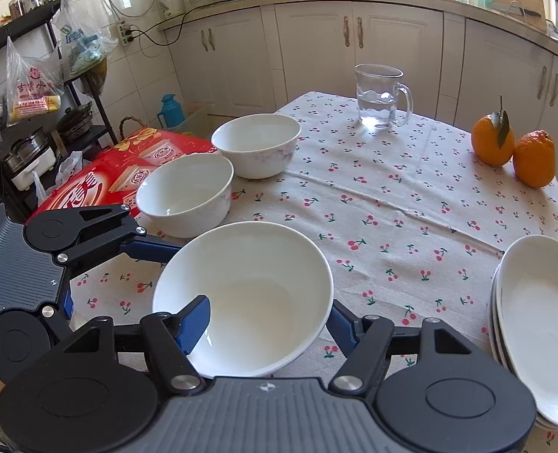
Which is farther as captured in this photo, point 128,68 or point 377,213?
point 128,68

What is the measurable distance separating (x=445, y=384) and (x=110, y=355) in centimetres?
8.6

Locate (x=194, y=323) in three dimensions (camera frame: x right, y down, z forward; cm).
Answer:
(-3.7, 4.2, 11.2)

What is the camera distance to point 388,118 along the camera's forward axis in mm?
402

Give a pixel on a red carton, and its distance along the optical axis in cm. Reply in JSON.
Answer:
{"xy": [103, 177], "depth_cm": 46.9}

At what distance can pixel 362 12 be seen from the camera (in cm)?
81.6

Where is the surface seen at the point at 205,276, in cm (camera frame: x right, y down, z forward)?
(-4.7, 3.2, 17.3)

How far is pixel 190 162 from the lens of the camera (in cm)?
30.9

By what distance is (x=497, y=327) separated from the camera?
0.459 feet

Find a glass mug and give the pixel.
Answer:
[379, 96]

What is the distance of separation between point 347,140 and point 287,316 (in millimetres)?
317

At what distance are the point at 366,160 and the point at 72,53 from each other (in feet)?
3.89

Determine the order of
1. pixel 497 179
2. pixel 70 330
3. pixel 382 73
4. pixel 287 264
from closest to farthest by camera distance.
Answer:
pixel 70 330 → pixel 287 264 → pixel 497 179 → pixel 382 73

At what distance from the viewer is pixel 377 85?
362mm

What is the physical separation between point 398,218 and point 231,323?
204 mm

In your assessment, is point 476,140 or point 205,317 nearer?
point 205,317

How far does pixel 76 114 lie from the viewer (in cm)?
99.5

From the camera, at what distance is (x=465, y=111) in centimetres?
85.5

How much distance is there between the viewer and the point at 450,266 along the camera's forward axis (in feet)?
0.74
